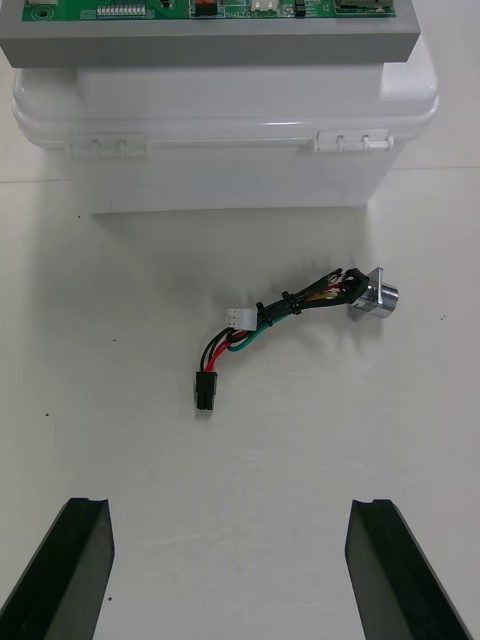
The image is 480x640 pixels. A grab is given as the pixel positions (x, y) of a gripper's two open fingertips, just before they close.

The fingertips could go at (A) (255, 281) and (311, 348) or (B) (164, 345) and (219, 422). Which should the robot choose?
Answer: A

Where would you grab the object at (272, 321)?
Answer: [[243, 299], [277, 343]]

